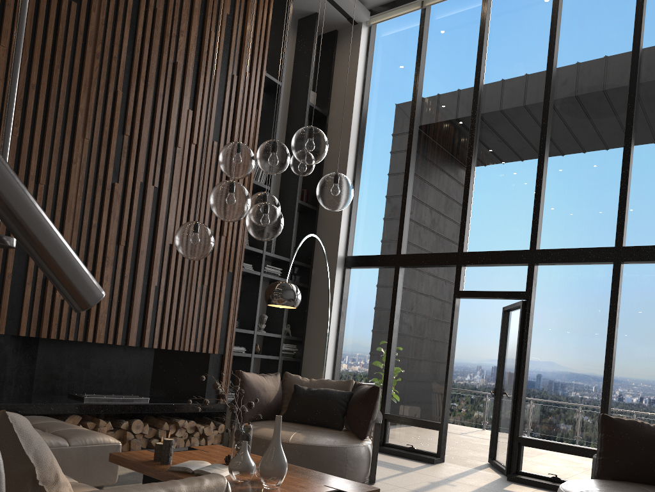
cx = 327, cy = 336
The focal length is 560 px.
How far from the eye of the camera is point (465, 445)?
27.8ft

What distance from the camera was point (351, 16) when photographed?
25.1ft

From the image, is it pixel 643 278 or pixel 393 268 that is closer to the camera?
pixel 643 278

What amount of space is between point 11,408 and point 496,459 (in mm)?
5220

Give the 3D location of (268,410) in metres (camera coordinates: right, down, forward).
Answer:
(-0.58, 0.72, 5.54)

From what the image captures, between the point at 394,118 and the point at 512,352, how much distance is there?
353 cm

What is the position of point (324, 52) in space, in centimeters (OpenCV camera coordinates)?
(-4, -409, 806)

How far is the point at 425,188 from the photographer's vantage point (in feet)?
23.6

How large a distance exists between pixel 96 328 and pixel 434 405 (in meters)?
3.92

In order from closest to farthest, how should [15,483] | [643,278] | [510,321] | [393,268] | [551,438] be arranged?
[15,483] < [643,278] < [551,438] < [510,321] < [393,268]

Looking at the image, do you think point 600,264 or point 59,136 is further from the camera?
point 600,264

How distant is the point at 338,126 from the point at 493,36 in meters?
2.25

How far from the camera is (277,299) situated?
4713 millimetres

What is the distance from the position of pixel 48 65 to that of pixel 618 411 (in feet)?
20.1

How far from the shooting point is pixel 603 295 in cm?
579

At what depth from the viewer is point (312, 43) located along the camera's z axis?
25.0 ft

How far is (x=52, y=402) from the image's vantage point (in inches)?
190

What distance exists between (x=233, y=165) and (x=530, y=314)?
153 inches

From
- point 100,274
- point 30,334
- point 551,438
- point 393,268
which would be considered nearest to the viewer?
point 30,334

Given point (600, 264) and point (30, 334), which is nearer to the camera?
point (30, 334)

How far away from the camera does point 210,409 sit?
6.15 meters

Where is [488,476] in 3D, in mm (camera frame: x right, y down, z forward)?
(1740, 1509, 6057)

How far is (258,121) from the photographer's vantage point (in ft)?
21.8
